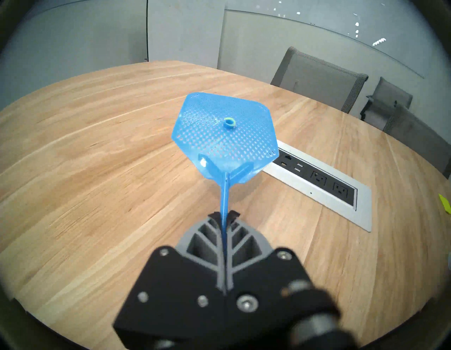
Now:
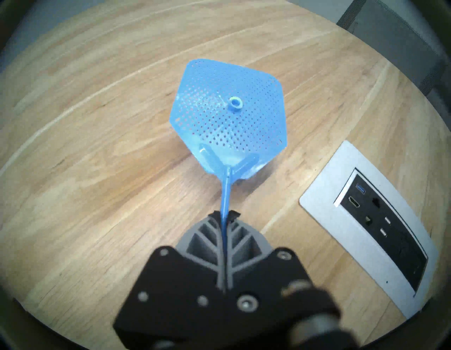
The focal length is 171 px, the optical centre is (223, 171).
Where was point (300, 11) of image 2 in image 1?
[240, 78]
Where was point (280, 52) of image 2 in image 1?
hidden
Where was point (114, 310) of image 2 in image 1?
[131, 204]
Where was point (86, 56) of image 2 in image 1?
[101, 100]
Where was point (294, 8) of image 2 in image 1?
[236, 77]
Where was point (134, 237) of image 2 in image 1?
[146, 170]
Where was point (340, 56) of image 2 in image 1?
[265, 100]
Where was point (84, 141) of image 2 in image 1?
[111, 136]
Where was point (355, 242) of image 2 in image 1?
[276, 171]
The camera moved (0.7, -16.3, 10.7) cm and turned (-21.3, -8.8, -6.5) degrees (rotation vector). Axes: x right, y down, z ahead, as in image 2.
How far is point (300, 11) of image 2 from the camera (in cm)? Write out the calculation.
In image 1: (240, 78)
Lens distortion: too large to triangulate
Depth by eye ≈ 42.5 cm
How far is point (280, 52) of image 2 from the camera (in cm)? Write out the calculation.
In image 1: hidden, so can't triangulate
Depth by eye ≈ 28.4 cm
